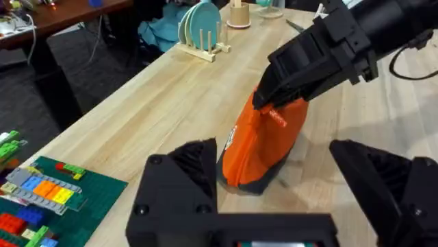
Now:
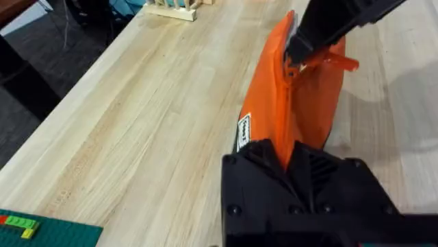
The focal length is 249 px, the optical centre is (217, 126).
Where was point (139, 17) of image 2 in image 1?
[172, 51]
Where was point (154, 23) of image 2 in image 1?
[182, 58]
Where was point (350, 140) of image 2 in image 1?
[304, 158]
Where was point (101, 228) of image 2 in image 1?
[127, 183]
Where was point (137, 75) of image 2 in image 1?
[164, 91]
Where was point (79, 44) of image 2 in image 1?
[101, 61]
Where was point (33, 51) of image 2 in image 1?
[58, 58]
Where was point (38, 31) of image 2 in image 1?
[67, 43]
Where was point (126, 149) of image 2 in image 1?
[150, 138]
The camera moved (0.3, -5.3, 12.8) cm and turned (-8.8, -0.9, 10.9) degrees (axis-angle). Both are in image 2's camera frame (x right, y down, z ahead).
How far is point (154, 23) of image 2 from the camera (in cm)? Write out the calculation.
Match in image 1: (182, 58)
Lens distortion: small
Without the rotation = (182, 58) rotated by (8.8, 0.9, -10.9) degrees = (168, 23)
Disparity in x = 168 − 154 = 14 px
Pixels from centre = 168 − 217 = -49 px
Depth = (focal length × move right − pixels from centre × move ahead) / disparity = (249 × 0.3 − (-49) × 12.8) / 14 = (74.7 − (-627.2)) / 14 = 701.9 / 14 = 50.1 cm
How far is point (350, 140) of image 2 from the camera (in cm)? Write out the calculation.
Match in image 1: (304, 158)
Lens distortion: small
Without the rotation = (304, 158) rotated by (8.8, 0.9, -10.9) degrees = (309, 102)
Disparity in x = 309 − 350 = -41 px
Pixels from centre = 309 − 217 = 92 px
Depth = (focal length × move right − pixels from centre × move ahead) / disparity = (249 × 0.3 − 92 × 12.8) / (-41) = (74.7 − 1177.6) / (-41) = -1102.9 / (-41) = 26.9 cm
